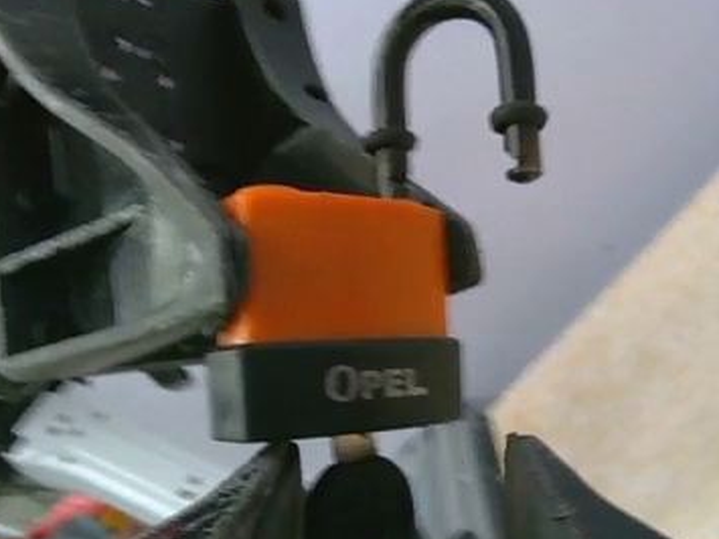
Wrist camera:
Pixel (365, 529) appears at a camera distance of 14 centimetres.
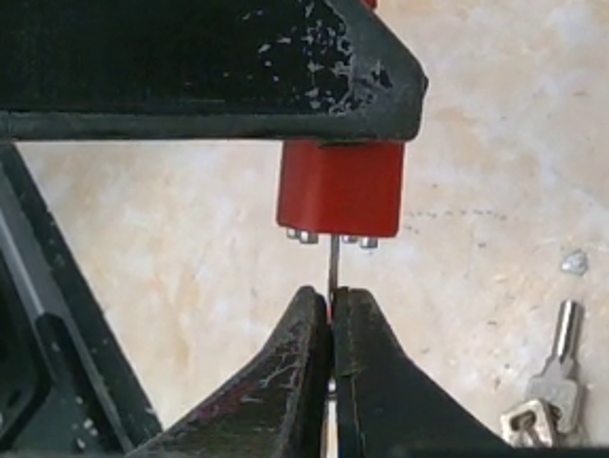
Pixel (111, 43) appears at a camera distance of 12 centimetres.
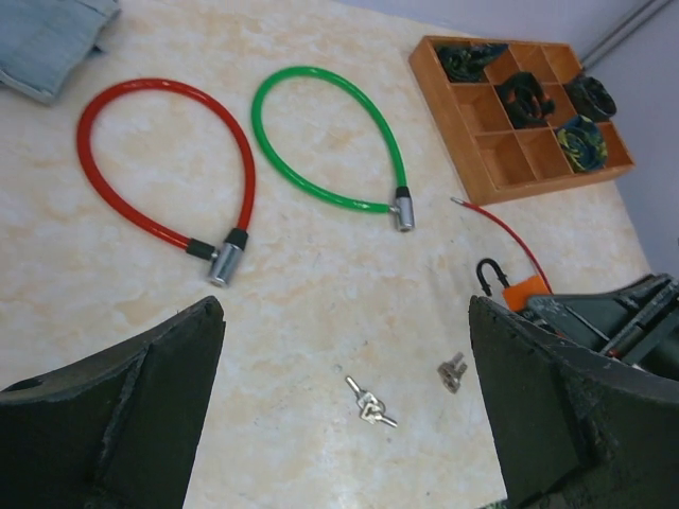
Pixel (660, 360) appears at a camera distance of 36 centimetres.
